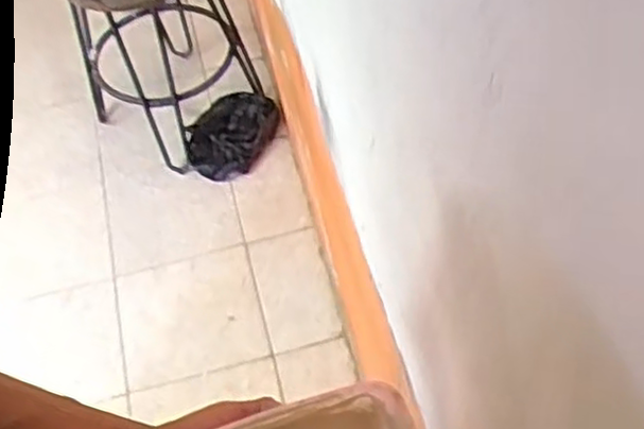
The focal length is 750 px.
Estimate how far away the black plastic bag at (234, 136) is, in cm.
191.7
